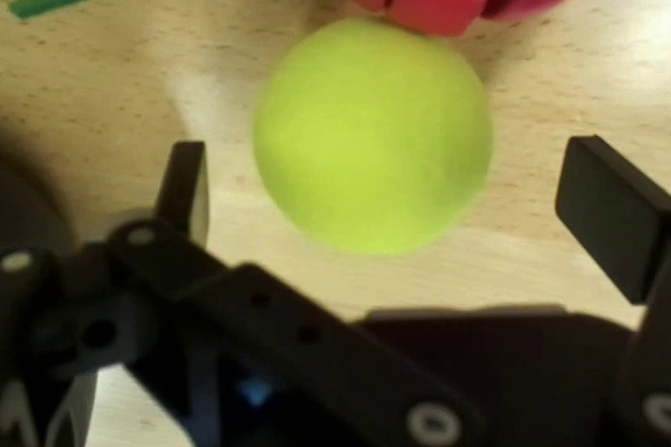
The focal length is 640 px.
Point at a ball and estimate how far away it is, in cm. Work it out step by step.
Location: (374, 120)
Endpoints: (260, 104), (486, 175)
Span in the image = √((486 - 260)² + (175 - 104)²) = 237 px
Actual span ≈ 5.6 cm
Distance from the camera = focal length × actual span / span in the image = 640 × 5.6 / 237 = 15.1 cm
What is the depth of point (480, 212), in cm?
21.0
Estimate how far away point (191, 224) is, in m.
0.121
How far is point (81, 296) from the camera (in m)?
0.103
